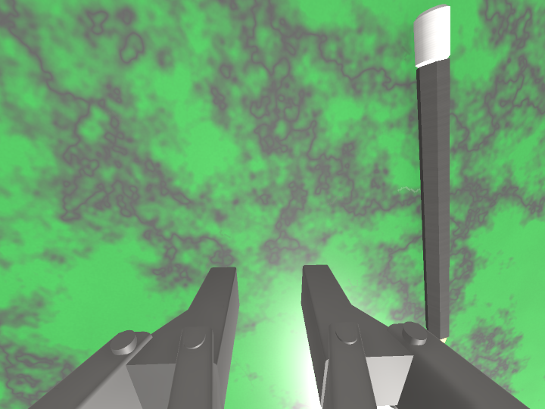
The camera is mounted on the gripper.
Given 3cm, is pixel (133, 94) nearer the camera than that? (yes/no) No
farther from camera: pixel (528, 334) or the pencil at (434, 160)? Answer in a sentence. Pixel (528, 334) is the more distant one.
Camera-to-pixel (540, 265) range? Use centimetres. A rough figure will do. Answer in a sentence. It's roughly 10cm from the lens.
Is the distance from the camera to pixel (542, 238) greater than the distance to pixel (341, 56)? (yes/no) Yes
